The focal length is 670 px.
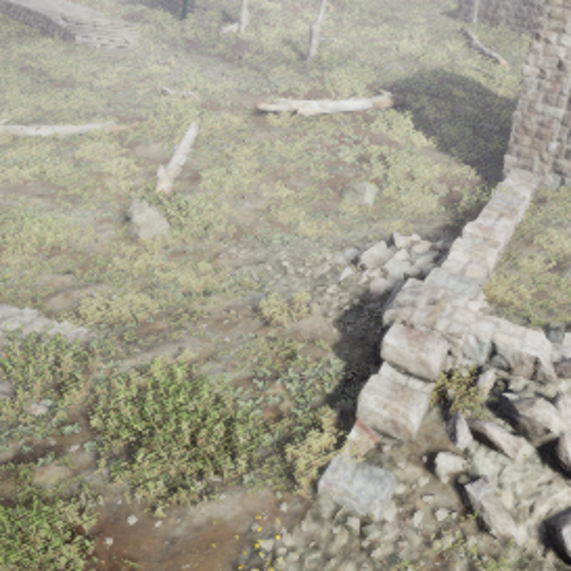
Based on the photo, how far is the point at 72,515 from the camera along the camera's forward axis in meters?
8.84

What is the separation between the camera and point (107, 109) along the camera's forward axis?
75.3 ft

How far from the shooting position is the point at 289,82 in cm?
2543

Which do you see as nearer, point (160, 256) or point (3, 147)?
point (160, 256)

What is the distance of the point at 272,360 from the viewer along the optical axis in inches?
446

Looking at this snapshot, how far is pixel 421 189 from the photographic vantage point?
18.1 m

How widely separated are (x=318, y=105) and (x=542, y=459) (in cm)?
1592

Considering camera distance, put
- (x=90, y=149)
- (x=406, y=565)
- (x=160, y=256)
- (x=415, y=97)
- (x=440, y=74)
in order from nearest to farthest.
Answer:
(x=406, y=565) → (x=160, y=256) → (x=90, y=149) → (x=415, y=97) → (x=440, y=74)

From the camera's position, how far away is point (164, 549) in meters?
8.55

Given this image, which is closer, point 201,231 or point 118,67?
point 201,231

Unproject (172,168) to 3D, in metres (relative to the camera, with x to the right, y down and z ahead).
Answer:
(-2.86, -3.17, 18.20)

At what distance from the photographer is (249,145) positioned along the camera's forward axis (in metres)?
20.1

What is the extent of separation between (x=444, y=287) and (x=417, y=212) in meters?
6.09

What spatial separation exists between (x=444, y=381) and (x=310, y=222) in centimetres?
713

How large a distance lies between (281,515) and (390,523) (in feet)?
4.26

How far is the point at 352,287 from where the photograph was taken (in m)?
13.0

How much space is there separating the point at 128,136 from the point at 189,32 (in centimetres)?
1613

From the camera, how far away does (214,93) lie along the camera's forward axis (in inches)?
955

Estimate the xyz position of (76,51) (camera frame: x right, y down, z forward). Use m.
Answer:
(-9.19, -10.62, 30.89)

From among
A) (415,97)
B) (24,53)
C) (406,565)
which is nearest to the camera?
(406,565)

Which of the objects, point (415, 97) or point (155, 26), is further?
point (155, 26)

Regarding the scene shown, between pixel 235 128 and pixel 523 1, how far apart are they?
915 inches

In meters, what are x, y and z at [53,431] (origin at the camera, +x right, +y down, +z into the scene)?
(-2.90, 1.78, 10.09)
